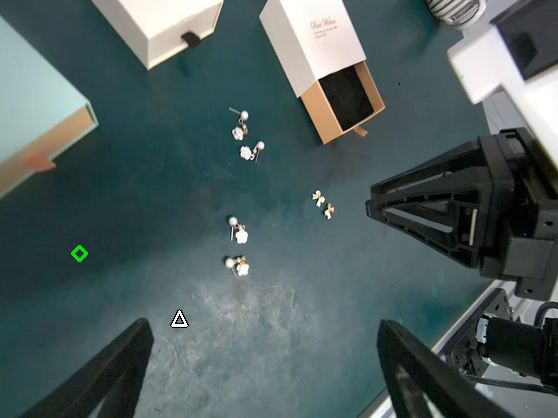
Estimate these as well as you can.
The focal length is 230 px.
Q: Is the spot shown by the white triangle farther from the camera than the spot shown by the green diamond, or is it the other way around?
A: the spot shown by the white triangle
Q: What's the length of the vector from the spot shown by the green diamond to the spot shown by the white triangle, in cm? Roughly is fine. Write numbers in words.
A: eight centimetres
